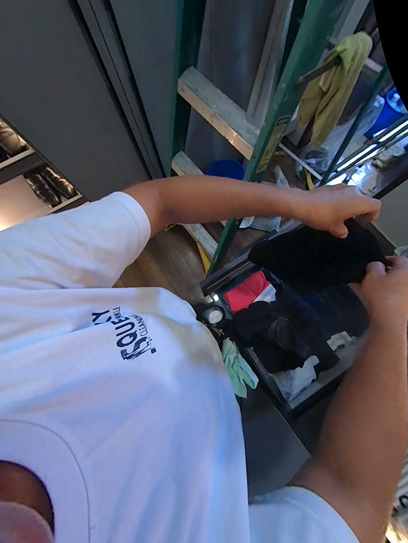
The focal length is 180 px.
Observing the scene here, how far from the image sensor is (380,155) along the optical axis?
151.4 cm

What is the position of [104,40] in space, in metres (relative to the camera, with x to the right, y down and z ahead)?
(-0.304, -0.708, 0.561)

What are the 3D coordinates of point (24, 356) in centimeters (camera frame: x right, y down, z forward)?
(-12.9, 6.1, 13.2)

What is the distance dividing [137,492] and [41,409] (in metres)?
0.096

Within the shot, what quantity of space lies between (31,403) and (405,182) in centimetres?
175.8

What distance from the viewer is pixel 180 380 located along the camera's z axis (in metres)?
0.238

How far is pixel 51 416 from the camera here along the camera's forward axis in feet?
0.416

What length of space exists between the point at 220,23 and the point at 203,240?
81.8 cm

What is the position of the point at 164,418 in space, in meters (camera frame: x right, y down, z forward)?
(-0.042, 0.155, 0.193)

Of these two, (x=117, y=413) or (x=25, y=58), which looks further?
(x=25, y=58)

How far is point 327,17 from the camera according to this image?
1.075 ft

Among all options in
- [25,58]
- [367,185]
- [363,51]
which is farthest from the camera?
[367,185]

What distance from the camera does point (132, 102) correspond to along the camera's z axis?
76.6 cm

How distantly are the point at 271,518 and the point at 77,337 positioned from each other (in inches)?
9.62

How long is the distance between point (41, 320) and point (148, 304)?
15.8cm

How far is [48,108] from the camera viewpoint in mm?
782

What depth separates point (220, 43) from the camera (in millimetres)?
690

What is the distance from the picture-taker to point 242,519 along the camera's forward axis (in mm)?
162

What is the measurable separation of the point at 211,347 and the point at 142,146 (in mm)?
1063

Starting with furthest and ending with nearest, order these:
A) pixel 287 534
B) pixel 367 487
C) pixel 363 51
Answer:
pixel 363 51, pixel 367 487, pixel 287 534

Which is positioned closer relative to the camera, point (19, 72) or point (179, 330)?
point (179, 330)

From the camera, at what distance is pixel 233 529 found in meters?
0.154

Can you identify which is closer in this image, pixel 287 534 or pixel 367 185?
pixel 287 534
